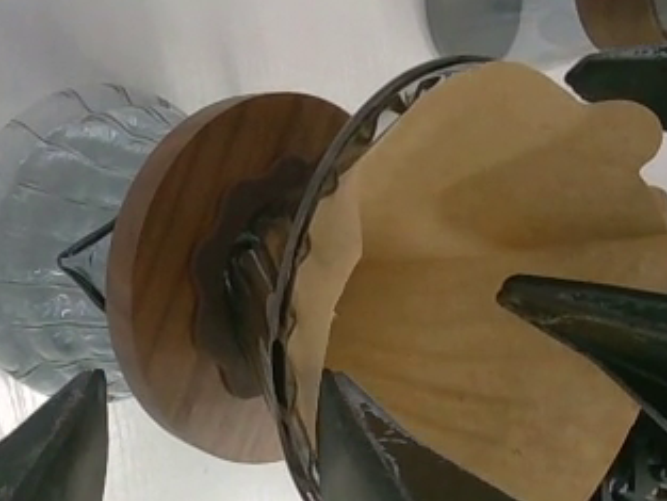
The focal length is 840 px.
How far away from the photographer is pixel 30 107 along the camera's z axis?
0.885ft

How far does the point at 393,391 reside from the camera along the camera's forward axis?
0.663ft

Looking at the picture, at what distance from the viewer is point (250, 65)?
33.7 centimetres

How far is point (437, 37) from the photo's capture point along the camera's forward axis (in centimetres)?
41.6

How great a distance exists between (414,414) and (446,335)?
21mm

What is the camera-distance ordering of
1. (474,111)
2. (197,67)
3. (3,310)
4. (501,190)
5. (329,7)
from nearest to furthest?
1. (474,111)
2. (501,190)
3. (3,310)
4. (197,67)
5. (329,7)

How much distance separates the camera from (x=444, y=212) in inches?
7.63

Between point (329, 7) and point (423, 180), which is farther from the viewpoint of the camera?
point (329, 7)

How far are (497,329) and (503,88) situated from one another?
6.7 centimetres

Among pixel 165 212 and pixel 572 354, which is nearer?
pixel 165 212

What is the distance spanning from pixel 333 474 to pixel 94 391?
4.0cm

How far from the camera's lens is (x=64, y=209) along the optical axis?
25.9 centimetres

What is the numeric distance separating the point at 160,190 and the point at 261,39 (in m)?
0.180

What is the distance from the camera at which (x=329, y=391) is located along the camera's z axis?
0.438ft

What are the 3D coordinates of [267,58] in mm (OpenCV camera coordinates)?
(-28, -80, 344)

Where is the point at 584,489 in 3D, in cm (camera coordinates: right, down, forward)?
(5.9, 5.7, 20.3)

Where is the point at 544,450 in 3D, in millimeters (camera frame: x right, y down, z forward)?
(50, 48, 205)

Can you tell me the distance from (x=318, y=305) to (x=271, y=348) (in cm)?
1.2

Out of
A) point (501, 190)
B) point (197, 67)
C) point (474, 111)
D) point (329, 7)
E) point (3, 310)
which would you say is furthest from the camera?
point (329, 7)

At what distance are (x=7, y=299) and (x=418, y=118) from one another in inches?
6.56

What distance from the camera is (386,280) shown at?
0.205 m

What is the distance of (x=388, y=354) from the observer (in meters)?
0.204

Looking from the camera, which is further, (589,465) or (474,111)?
(589,465)
